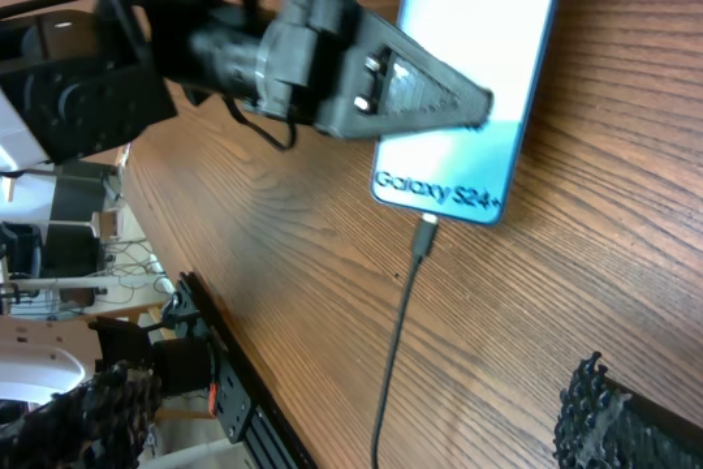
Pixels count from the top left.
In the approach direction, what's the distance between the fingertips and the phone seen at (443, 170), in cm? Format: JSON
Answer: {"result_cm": 15.1}
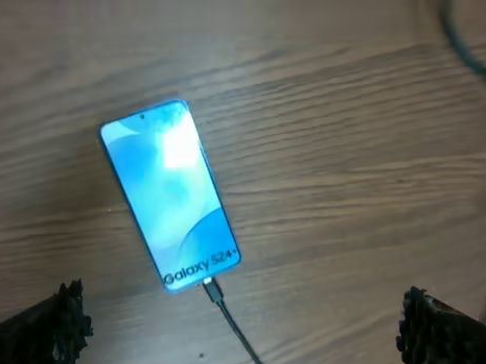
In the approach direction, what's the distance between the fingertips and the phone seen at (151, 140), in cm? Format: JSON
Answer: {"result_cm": 19.9}
